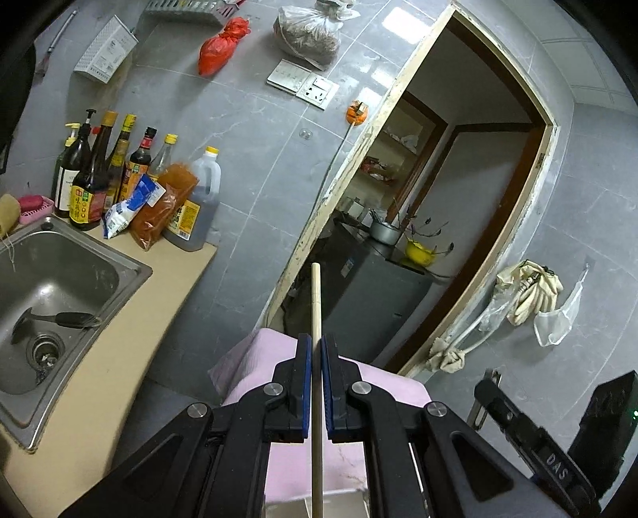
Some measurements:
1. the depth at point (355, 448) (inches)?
12.2 inches
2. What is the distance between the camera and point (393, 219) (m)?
1.912 meters
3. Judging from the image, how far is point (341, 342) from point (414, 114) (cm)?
190.6 centimeters
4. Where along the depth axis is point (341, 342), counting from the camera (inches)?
53.2 inches
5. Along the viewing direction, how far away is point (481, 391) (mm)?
137 millimeters
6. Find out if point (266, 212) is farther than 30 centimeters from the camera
Yes
